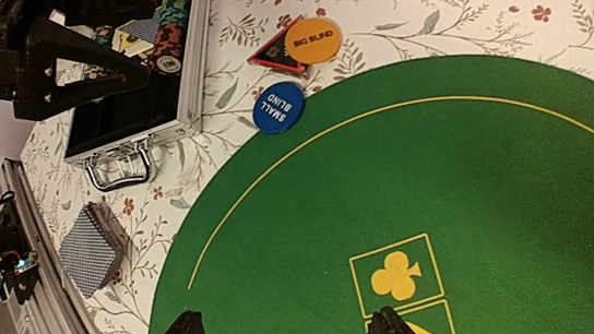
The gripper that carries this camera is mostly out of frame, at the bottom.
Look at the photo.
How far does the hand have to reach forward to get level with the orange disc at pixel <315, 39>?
10.1 in
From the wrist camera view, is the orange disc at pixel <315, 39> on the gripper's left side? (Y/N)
N
